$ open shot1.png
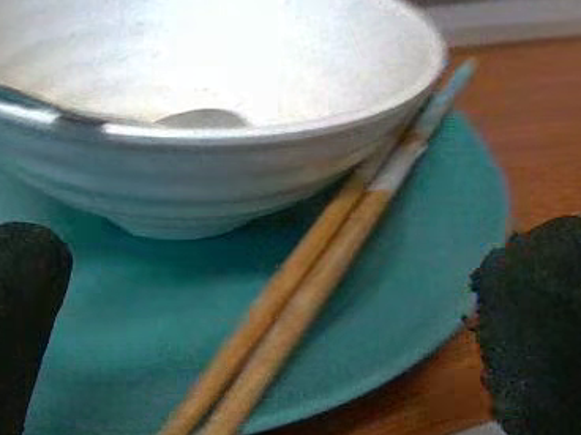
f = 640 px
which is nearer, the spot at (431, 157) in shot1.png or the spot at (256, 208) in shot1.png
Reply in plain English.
The spot at (256, 208) in shot1.png is closest.
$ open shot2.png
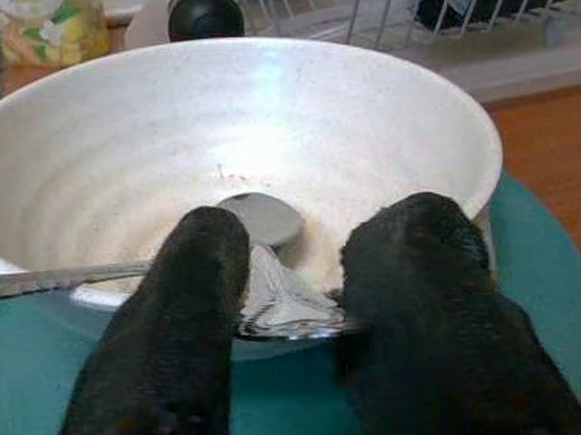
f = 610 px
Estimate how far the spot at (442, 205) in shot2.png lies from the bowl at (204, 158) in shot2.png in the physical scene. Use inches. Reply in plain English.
It's about 6.2 in.
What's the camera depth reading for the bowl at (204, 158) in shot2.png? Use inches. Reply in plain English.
It's roughly 9.4 in from the lens.
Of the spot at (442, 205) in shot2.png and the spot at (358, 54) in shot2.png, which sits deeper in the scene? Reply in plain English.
The spot at (358, 54) in shot2.png, by depth.
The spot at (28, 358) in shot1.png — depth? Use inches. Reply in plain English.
Maybe 3.3 in.
